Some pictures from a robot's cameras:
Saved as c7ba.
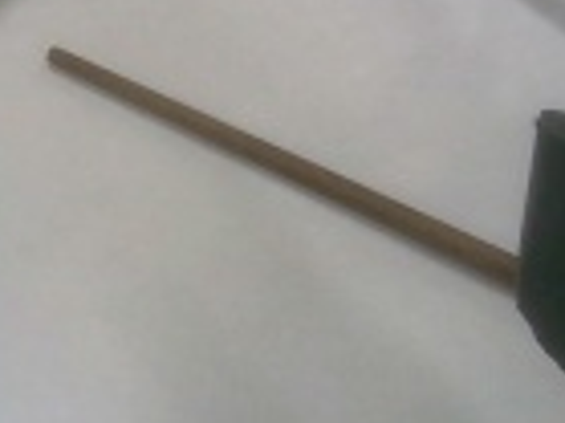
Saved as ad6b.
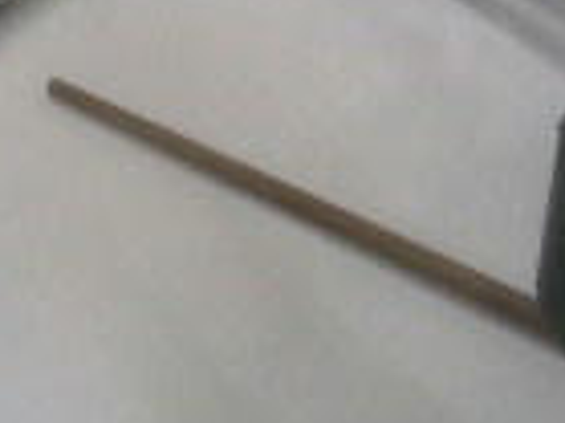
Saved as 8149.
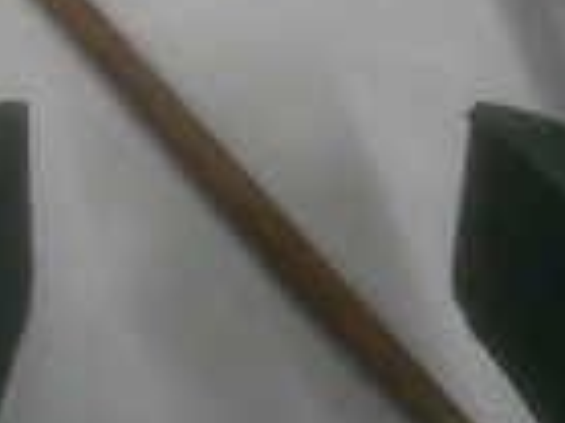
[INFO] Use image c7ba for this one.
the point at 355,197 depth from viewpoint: 19.4cm
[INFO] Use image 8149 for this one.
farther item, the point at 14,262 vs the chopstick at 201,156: The chopstick at 201,156
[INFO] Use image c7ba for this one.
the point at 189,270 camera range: 18.9cm
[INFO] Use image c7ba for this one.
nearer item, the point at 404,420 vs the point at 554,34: The point at 404,420
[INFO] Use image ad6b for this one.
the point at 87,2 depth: 23.9cm
